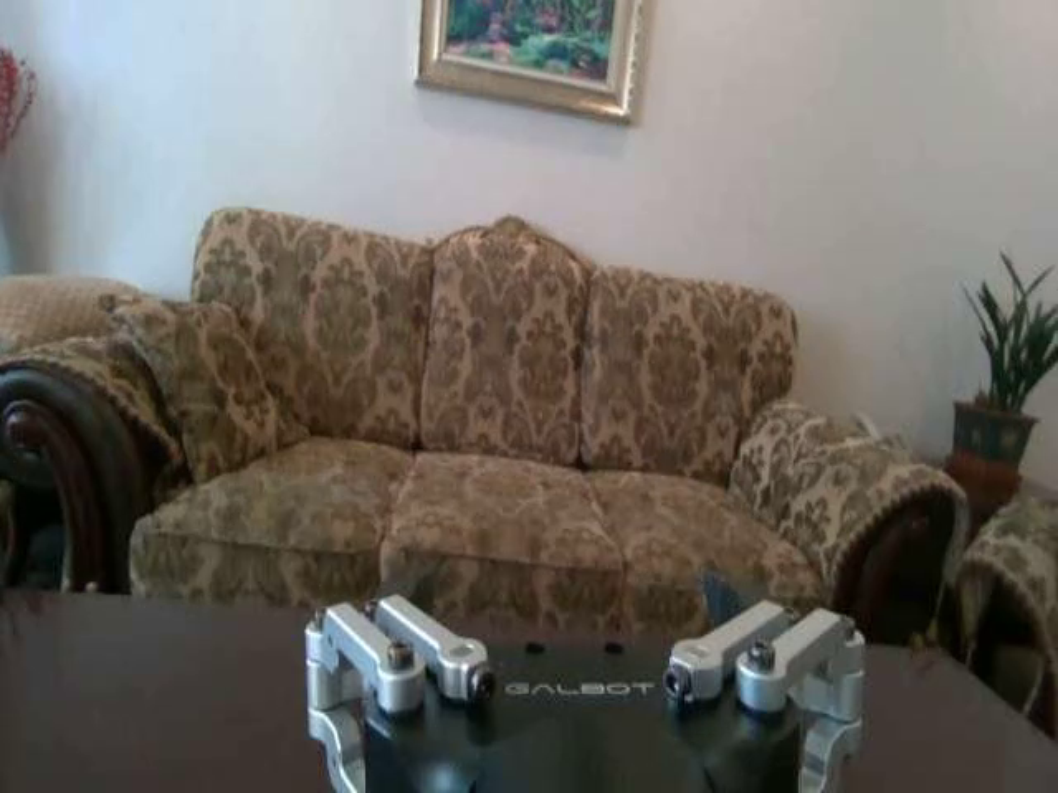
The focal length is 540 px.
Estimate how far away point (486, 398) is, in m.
1.743
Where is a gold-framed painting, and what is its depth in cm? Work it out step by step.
Location: (567, 56)
Edge pixels: (420, 47), (638, 62)
Size in the image = √((638 - 420)² + (62 - 47)²) = 219 px
Real size ≈ 78.0 cm
Distance = focal length × real size / size in the image = 540 × 78.0 / 219 = 192.3 cm
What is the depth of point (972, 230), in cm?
215.0
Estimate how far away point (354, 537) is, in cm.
118.9
